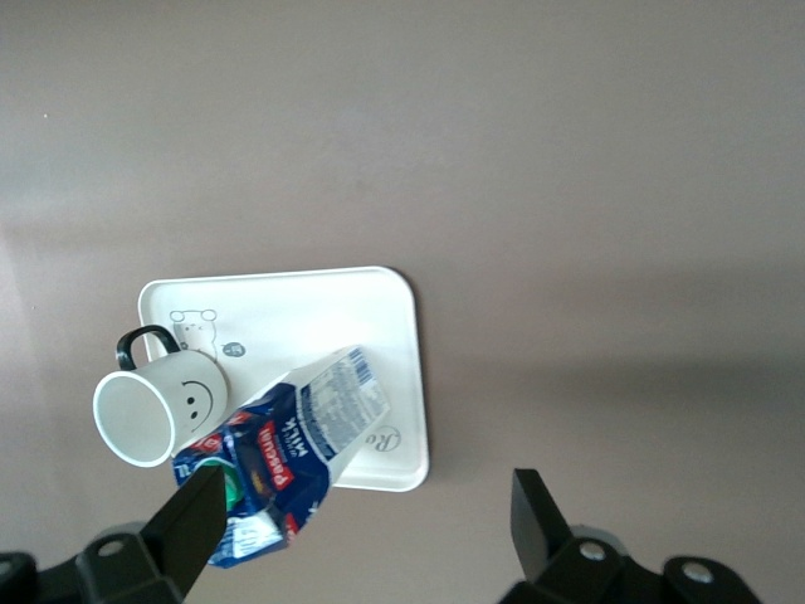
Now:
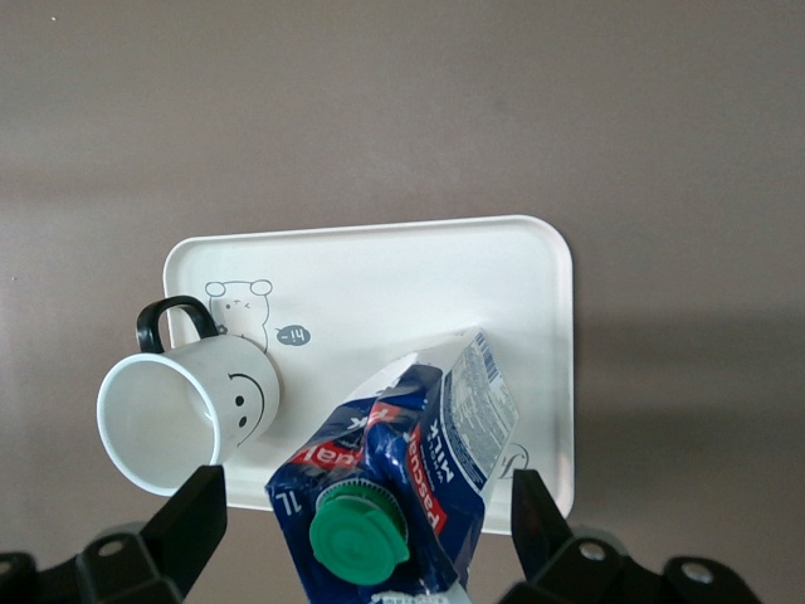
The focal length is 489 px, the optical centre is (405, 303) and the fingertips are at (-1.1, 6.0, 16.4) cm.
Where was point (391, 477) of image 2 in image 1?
[231, 456]
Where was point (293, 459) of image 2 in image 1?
[191, 446]
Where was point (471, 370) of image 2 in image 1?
[338, 379]
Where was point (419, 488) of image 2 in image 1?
[270, 460]
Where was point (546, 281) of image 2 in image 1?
[401, 311]
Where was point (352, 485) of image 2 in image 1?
[211, 460]
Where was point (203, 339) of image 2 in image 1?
[169, 354]
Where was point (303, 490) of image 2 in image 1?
[190, 463]
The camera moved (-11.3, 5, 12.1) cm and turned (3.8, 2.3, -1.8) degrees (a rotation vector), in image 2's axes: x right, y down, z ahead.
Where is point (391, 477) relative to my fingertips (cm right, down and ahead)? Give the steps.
Match in image 1: (231, 456)
Lens distortion: small
With the camera's turn undone = (231, 456) rotated by (-3.8, -2.3, 1.8) degrees = (199, 489)
Shift in x = 199 - 391 = -192 px
Pixels from centre = 199 - 405 = -206 px
Depth = (focal length * move right - pixels from centre * move ahead) / shift = (489 * (-11.3) - (-206) * 12.1) / (-192) = (-5525.7 - (-2492.6)) / (-192) = -3033.1 / (-192) = 15.8 cm
Right of the camera = (x - centre x) * depth / focal length = (391 - 405) * 15.8 / 489 = -0.5 cm
Down from the camera = (y - centre y) * depth / focal length = (477 - 303) * 15.8 / 489 = 5.6 cm
Offset = (right, down, depth) - fingertips = (-0.5, 5.6, 15.8) - (-1.1, 6.0, 16.4) = (0.6, -0.4, -0.6) cm
If I closed now, would that point be between the fingertips? yes
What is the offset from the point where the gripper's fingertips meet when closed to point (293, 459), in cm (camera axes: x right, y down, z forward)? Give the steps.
Match in image 1: (191, 446)
Lens distortion: small
With the camera's turn undone = (191, 446) rotated by (-3.8, -2.3, 1.8) degrees = (157, 478)
Shift in x = 157 - 293 = -136 px
Pixels from centre = 157 - 405 = -248 px
Depth = (focal length * move right - pixels from centre * move ahead) / shift = (489 * (-11.3) - (-248) * 12.1) / (-136) = (-5525.7 - (-3000.8)) / (-136) = -2524.9 / (-136) = 18.6 cm
Right of the camera = (x - centre x) * depth / focal length = (293 - 405) * 18.6 / 489 = -4.3 cm
Down from the camera = (y - centre y) * depth / focal length = (459 - 303) * 18.6 / 489 = 5.9 cm
Offset = (right, down, depth) - fingertips = (-4.3, 5.9, 18.6) - (-1.1, 6.0, 16.4) = (-3.2, -0.1, 2.2) cm
If I closed now, would that point be between the fingertips? no
